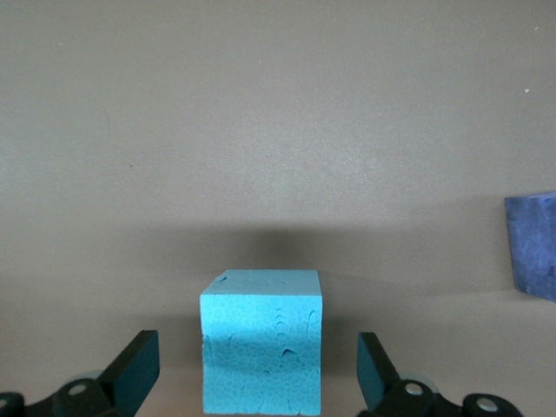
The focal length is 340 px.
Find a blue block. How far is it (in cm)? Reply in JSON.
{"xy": [261, 316], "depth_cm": 15.9}
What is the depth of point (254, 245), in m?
0.218
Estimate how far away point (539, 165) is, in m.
0.210
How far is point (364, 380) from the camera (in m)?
0.136
